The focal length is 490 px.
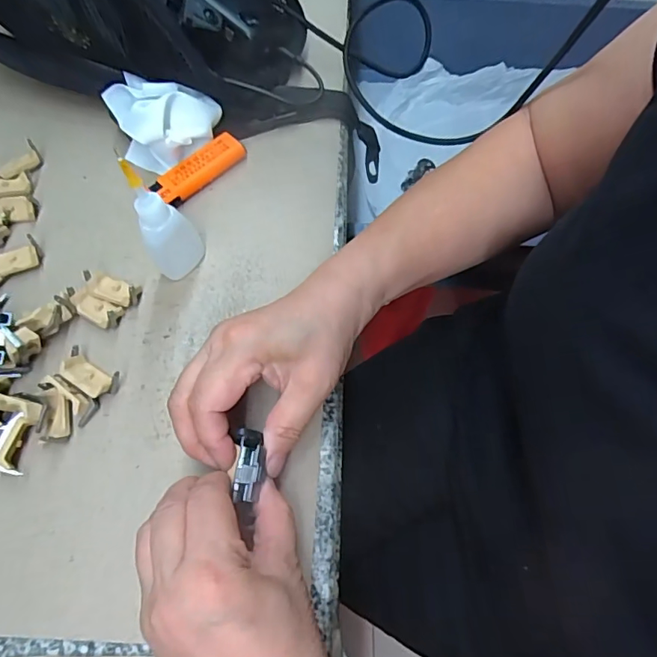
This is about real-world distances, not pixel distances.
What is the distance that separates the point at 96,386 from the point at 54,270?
0.343ft

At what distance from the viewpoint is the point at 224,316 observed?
33.8 cm

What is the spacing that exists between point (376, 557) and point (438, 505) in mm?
75

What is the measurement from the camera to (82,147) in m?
0.398

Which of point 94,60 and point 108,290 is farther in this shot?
point 94,60

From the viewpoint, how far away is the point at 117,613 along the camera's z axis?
26.4cm

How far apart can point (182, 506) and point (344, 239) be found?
0.712 ft

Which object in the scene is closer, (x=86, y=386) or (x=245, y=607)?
(x=245, y=607)

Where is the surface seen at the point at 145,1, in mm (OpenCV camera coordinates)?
(-124, -223, 350)

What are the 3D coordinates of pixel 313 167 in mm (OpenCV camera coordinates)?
(-11, -126, 391)

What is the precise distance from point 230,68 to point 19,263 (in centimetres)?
21.0

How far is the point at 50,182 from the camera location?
0.386 m

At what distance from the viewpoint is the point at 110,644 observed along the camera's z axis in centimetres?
25.8

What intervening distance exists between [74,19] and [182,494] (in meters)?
0.348

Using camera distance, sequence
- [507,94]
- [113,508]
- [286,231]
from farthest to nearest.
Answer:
[507,94]
[286,231]
[113,508]

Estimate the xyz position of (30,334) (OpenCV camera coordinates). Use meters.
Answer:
(-0.178, 0.004, 0.302)

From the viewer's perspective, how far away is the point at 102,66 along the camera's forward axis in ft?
1.273

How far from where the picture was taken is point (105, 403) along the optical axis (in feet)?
1.018

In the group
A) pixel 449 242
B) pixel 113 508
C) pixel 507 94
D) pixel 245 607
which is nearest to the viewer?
pixel 245 607

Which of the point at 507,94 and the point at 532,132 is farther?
the point at 507,94

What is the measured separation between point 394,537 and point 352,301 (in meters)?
0.226

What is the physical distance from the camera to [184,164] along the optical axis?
14.70 inches

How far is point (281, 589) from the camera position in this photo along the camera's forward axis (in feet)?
0.702
